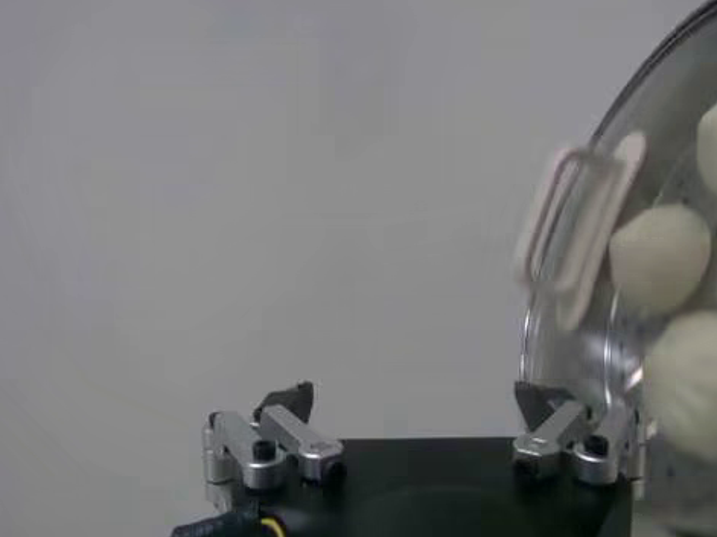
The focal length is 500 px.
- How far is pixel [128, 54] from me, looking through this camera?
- about 58.3 cm
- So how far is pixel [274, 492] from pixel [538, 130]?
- about 53.6 cm
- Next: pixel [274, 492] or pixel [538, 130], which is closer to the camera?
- pixel [274, 492]
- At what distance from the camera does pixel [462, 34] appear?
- about 57.7 cm
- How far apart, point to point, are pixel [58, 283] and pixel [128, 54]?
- about 27.3 cm
